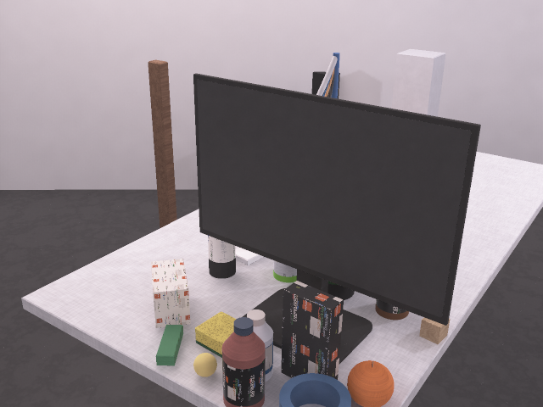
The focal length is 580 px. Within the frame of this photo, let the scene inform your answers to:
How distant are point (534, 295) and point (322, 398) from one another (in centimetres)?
200.8

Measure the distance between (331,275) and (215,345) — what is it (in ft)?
0.786

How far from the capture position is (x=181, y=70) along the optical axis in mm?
3374

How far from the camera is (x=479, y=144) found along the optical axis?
3629mm

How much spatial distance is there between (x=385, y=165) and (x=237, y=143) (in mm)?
299

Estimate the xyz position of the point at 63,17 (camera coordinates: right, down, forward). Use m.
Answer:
(-1.154, -1.032, 3.230)

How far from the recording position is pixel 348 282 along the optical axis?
1.021 meters

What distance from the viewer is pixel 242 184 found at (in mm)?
1098

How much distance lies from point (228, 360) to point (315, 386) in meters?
0.149

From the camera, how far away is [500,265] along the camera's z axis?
1375 millimetres

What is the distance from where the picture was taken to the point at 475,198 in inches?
67.21

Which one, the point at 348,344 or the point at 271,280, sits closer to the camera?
the point at 348,344

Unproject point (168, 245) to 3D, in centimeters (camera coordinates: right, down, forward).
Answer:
(-25.1, 10.2, 142.0)

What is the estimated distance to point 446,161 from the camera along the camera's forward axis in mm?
839

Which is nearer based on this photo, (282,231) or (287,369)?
(287,369)

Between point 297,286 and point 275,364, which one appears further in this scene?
point 275,364

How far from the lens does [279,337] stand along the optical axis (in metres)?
1.079
